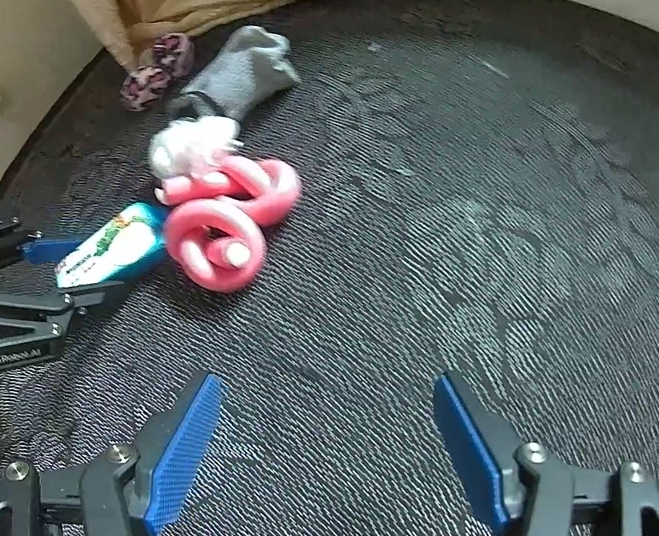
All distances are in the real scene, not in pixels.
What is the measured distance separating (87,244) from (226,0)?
0.920ft

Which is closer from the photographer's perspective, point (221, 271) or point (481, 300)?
point (481, 300)

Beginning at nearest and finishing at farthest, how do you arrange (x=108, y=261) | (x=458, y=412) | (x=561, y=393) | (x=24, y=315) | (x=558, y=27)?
1. (x=458, y=412)
2. (x=561, y=393)
3. (x=24, y=315)
4. (x=108, y=261)
5. (x=558, y=27)

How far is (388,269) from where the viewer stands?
0.185m

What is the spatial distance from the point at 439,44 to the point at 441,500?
301 mm

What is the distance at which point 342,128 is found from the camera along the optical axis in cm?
23.5

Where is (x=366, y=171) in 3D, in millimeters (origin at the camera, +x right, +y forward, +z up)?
(21, 214, 55)

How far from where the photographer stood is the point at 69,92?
41.2 centimetres

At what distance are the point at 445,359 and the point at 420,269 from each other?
0.149 ft

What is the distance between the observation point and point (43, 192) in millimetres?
309

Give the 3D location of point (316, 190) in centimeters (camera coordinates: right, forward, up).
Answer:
(-0.8, 21.7, 4.5)

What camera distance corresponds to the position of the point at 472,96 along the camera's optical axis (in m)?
0.223

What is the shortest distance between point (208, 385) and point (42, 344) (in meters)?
0.125

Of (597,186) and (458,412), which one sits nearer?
(458,412)

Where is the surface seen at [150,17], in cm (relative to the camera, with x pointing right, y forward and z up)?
(-19.7, 32.0, 28.0)

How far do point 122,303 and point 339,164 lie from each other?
0.531 ft

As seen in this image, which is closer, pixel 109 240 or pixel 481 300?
pixel 481 300

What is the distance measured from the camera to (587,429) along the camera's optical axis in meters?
0.128

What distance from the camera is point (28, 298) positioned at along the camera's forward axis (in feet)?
0.539

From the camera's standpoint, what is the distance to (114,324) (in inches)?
8.31

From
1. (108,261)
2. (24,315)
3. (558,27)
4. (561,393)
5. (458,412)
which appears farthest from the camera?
(558,27)

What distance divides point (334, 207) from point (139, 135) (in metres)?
0.211

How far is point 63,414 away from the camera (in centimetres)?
19.2
